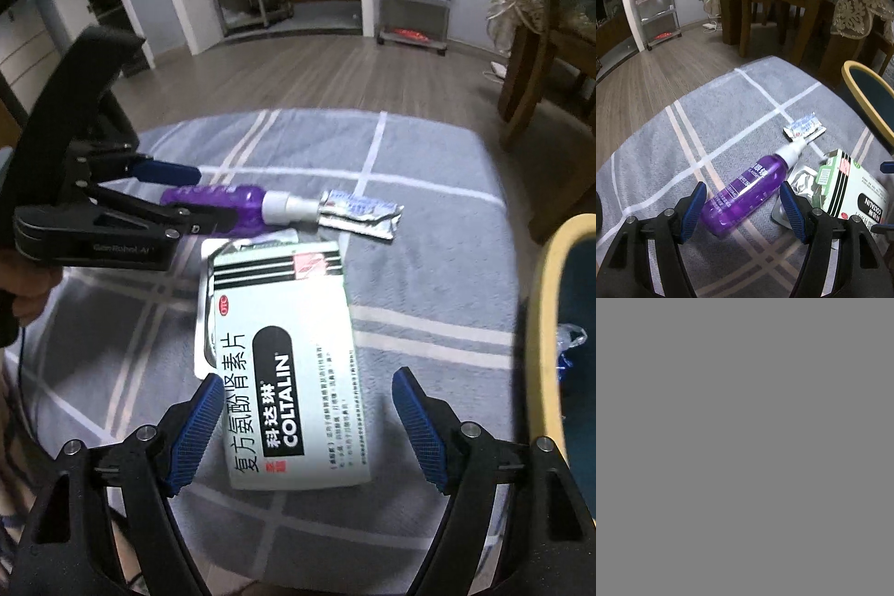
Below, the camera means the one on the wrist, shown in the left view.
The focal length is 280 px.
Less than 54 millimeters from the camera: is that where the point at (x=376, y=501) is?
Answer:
No
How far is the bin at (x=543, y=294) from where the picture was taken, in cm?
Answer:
11.4 centimeters
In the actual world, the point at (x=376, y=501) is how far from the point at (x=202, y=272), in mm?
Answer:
181 millimeters
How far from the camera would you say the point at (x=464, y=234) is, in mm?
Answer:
173 millimeters
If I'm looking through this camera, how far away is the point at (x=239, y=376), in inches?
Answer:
5.3 inches
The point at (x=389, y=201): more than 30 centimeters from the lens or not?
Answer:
No
